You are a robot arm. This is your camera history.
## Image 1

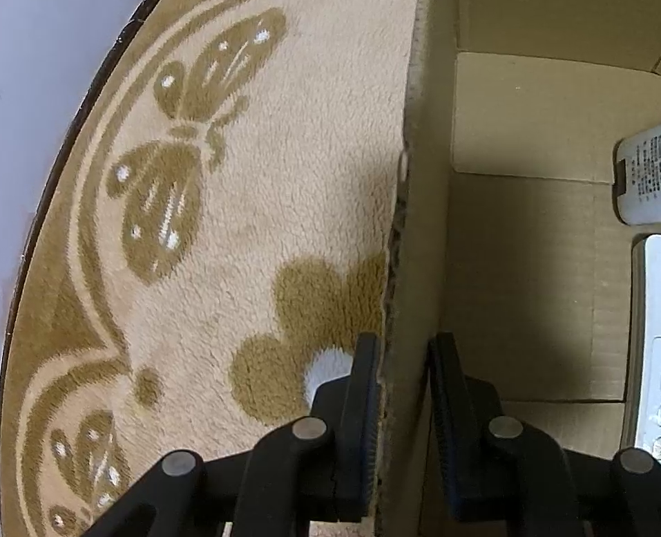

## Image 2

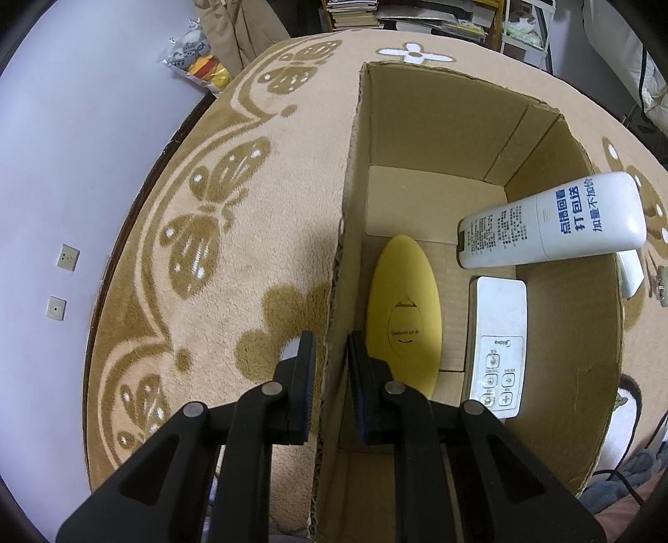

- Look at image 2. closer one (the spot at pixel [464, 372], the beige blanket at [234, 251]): the spot at pixel [464, 372]
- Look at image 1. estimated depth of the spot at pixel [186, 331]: 23 centimetres
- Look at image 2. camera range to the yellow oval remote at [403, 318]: 18 centimetres
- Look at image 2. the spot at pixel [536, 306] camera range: 15 centimetres
